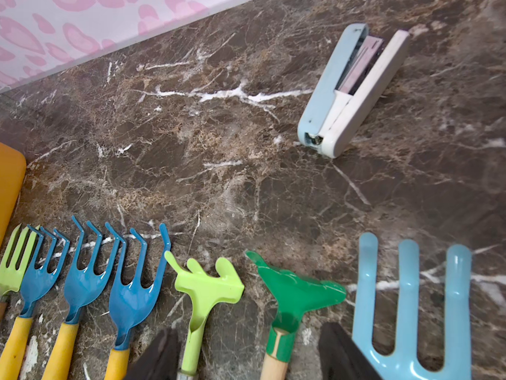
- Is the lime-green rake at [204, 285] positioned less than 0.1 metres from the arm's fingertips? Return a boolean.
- False
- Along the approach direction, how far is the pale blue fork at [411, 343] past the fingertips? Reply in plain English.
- About 0.045 metres, forward only.
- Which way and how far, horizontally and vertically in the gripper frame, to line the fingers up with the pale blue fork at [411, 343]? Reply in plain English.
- The sideways and vertical offset from the gripper's axis to the pale blue fork at [411, 343] is 0.104 metres to the right and 0.062 metres down.
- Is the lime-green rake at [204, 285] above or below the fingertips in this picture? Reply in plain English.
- In the picture, the lime-green rake at [204, 285] is above the fingertips.
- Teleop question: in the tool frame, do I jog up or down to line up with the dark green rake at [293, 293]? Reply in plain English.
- The gripper should go down.
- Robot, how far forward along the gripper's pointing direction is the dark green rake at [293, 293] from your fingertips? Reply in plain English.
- Approximately 0.085 metres.
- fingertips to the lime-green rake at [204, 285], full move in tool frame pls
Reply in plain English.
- The gripper should go 0.040 metres to the left, 0.081 metres down and 0.112 metres forward.
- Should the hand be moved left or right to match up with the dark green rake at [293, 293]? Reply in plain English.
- Right, judging by the image.
